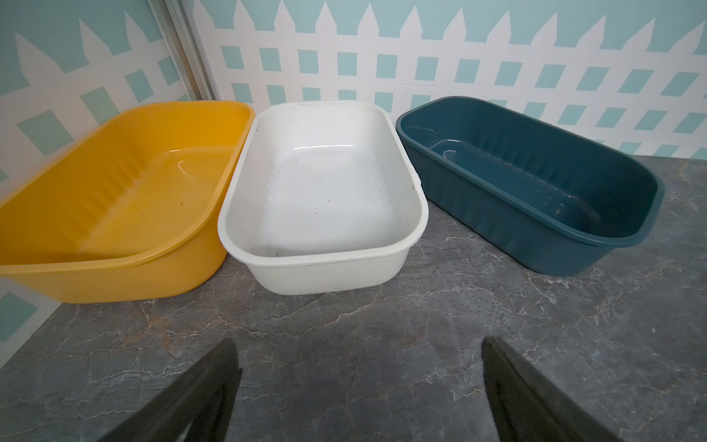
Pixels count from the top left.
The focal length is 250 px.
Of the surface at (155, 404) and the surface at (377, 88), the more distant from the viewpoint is the surface at (377, 88).
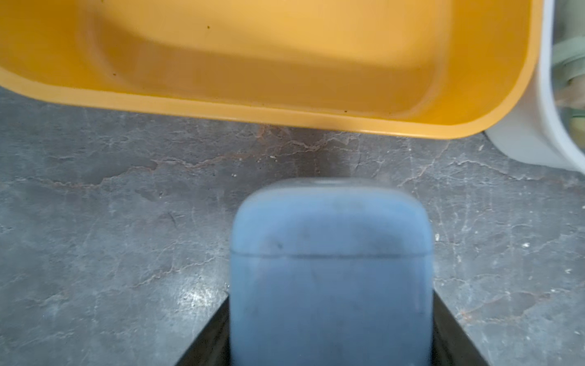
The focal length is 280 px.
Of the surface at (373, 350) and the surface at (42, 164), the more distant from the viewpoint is the surface at (42, 164).
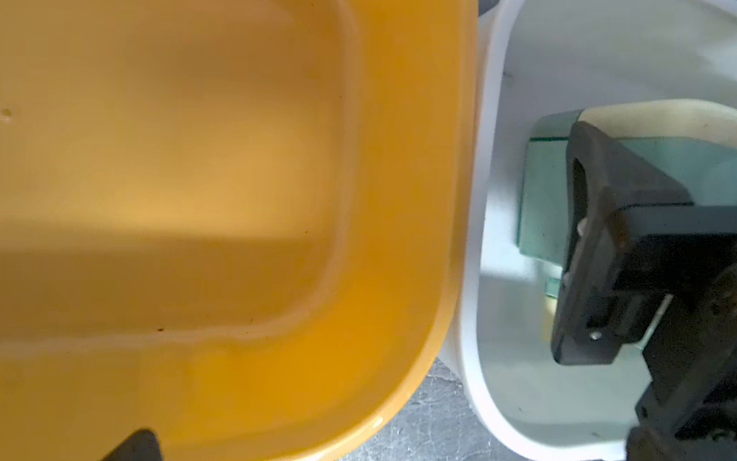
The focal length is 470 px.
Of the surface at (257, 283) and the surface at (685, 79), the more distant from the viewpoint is the surface at (685, 79).
